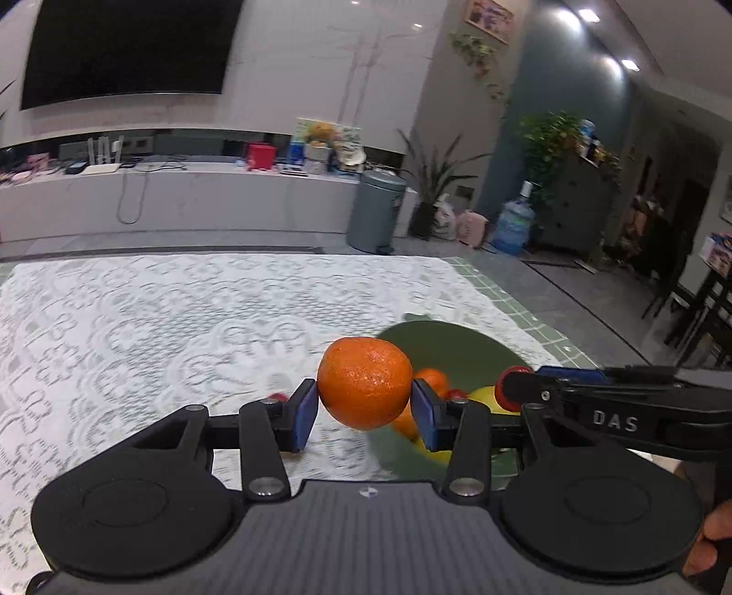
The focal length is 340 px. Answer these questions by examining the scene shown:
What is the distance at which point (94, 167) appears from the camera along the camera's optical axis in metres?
1.197

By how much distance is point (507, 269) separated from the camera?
215.3 cm

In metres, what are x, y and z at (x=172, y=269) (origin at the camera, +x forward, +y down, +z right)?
(0.481, -0.058, -0.311)

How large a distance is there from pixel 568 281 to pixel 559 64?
1916 millimetres

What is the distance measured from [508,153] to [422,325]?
8.411 ft

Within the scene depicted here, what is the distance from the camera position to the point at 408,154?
2078mm

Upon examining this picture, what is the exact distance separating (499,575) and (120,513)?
0.217ft

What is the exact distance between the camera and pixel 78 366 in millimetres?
272

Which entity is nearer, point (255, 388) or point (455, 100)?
point (255, 388)

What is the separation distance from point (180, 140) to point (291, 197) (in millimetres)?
739

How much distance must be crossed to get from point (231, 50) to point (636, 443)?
192.7 centimetres

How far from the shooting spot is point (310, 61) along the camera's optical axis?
1.514 meters

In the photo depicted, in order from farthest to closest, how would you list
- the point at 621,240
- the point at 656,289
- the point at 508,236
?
the point at 621,240
the point at 656,289
the point at 508,236

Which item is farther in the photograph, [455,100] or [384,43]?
[455,100]

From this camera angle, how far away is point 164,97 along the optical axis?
129.2 centimetres

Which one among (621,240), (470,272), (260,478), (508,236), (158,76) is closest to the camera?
(260,478)

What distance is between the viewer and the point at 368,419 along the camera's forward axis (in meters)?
0.138

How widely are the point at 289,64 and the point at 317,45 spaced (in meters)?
0.189

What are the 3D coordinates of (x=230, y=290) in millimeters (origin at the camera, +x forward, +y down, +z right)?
(473, -23, -201)

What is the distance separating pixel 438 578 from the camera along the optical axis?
0.038m

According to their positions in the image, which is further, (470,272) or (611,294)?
(611,294)

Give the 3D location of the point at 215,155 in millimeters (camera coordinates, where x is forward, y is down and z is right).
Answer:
(1651, -842, -851)

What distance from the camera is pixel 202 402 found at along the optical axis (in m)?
0.298
